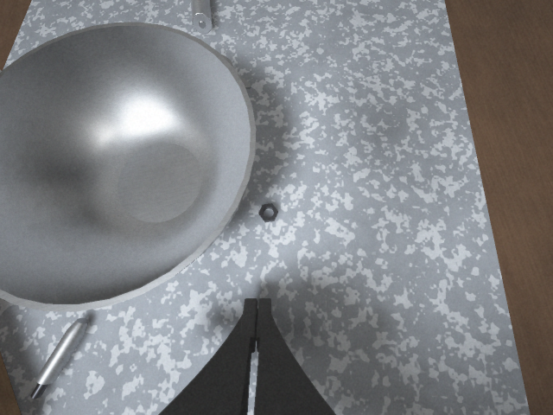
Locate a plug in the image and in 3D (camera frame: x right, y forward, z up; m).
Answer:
(60, 356), at (-0.139, 0.137, -0.096)

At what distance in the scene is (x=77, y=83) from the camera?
0.150m

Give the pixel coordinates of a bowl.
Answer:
(116, 162)

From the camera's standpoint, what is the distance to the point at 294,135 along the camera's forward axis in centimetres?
18.3

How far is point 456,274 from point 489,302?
0.026 m

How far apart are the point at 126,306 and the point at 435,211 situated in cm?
24.0

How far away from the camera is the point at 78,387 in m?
0.141

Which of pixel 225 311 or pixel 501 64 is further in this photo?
pixel 501 64

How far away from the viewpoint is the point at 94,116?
0.536 ft

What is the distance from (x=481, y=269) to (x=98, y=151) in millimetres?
304

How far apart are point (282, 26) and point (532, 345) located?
32.6 centimetres

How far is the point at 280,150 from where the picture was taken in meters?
0.179

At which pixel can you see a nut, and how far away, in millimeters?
(264, 208), 163 millimeters

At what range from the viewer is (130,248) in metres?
0.149

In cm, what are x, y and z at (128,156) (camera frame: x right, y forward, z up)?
(-12.3, 17.6, 4.2)

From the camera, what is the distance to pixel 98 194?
0.543 ft

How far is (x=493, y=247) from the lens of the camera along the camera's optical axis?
6.18 inches

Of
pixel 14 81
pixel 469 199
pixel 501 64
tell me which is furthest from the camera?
pixel 501 64

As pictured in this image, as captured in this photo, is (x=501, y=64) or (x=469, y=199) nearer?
(x=469, y=199)

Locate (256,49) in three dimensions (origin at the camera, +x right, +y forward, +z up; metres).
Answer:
(-0.020, 0.206, 0.152)
